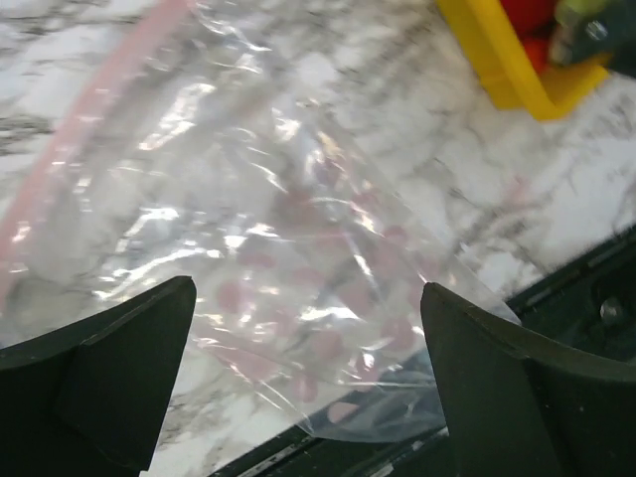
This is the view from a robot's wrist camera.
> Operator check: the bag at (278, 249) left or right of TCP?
left
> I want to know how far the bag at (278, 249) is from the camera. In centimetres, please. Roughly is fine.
31
